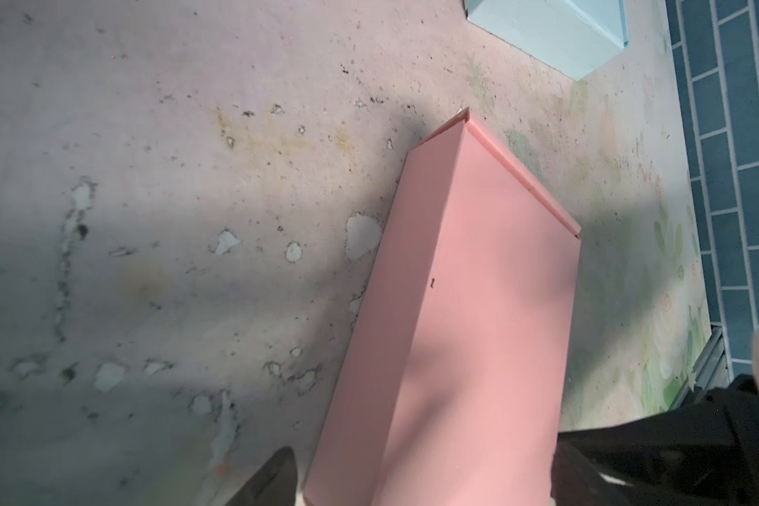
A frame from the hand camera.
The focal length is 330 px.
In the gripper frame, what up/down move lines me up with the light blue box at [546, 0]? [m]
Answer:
0.137m up
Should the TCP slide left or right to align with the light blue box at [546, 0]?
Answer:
right
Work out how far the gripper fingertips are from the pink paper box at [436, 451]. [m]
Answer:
0.022m
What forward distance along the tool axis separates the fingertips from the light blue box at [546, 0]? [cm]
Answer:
18.9cm
